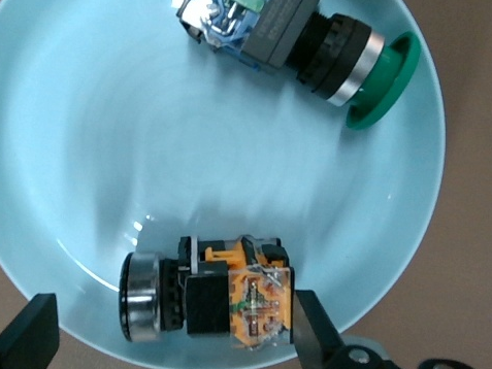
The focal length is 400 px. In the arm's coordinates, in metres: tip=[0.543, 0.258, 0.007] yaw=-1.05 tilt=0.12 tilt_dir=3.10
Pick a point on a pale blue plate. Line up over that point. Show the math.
Pale blue plate: at (113, 136)
Where the gripper would land: (178, 299)
Offset right in the picture ≈ -0.028 m
Offset up in the picture ≈ 0.067 m
Picture right, in the arm's axes = (cos(yaw), sin(yaw)) = (cos(-1.05), sin(-1.05)) = (0.498, -0.867)
Picture up, in the arm's axes = (-sin(yaw), cos(yaw)) = (0.867, 0.498)
Move = offset right * picture right + offset up * picture up = -0.028 * (0.498, -0.867) + 0.067 * (0.867, 0.498) = (0.044, 0.058) m
Goal = tip + move = (0.543, 0.258) + (0.044, 0.058) = (0.587, 0.316) m
Distance to move = sqrt(0.044^2 + 0.058^2) = 0.073 m
Lined up before moving (within 0.02 m)? 0.073 >= 0.02, so no
